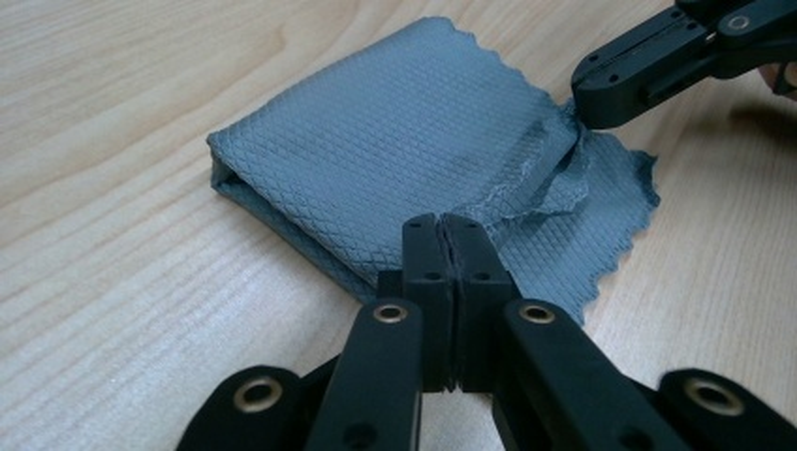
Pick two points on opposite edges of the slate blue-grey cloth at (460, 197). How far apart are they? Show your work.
True span: about 11.0 cm
Opposite edges: (295, 85), (596, 290)
Span in pixels = sqrt((596 - 295)^2 + (290 - 85)^2) = 364 px
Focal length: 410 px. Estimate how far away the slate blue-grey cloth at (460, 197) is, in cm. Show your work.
Distance from the camera = focal length * true span / span in pixels = 410 * 11.0 / 364 = 12.4 cm
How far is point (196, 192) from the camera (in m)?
0.131
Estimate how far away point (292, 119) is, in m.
0.112
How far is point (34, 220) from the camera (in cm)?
11.7
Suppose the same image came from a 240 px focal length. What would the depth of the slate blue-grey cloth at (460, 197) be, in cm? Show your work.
Distance from the camera = focal length * true span / span in pixels = 240 * 11.0 / 364 = 7.3 cm
